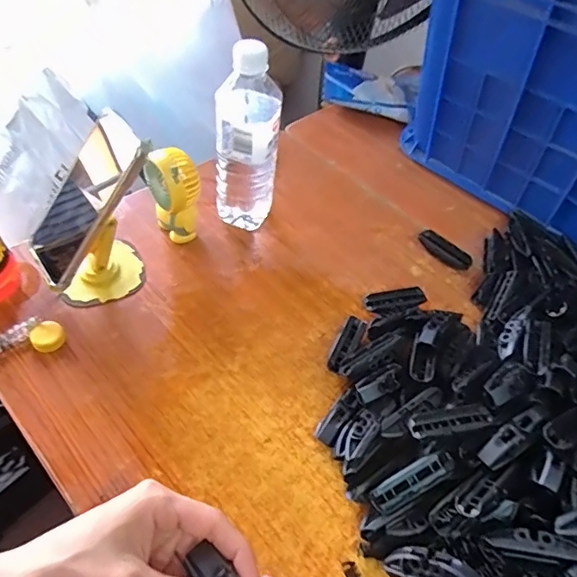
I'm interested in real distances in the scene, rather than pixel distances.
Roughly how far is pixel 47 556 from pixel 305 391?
274 millimetres

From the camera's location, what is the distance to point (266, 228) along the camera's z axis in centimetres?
61.8

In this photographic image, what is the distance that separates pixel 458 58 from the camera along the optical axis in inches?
22.95

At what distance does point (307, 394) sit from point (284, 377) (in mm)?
28

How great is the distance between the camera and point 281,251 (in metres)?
0.601

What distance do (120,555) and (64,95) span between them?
0.789m

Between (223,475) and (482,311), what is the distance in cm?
33.7

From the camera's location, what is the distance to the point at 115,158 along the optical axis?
0.510 metres

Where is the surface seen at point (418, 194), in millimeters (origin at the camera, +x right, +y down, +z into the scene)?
(183, -133, 699)

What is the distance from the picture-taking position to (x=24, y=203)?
675mm

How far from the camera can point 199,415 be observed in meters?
0.455

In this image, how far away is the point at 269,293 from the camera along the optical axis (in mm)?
557

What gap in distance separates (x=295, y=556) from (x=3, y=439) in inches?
20.76

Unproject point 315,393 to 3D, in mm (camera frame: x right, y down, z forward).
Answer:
(26, 102, 481)

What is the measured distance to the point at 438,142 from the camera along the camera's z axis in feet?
2.265

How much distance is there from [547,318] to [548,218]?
0.618 feet

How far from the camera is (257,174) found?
1.785 feet

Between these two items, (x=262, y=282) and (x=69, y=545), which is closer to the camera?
(x=69, y=545)

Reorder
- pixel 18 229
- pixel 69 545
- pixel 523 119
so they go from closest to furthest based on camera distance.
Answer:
pixel 69 545, pixel 523 119, pixel 18 229

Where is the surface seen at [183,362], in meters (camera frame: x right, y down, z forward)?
(-0.103, 0.073, 0.485)

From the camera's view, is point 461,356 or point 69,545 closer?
point 69,545

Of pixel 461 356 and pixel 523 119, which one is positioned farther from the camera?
pixel 523 119

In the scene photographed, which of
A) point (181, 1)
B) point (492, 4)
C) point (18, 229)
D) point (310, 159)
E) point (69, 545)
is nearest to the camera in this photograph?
point (69, 545)
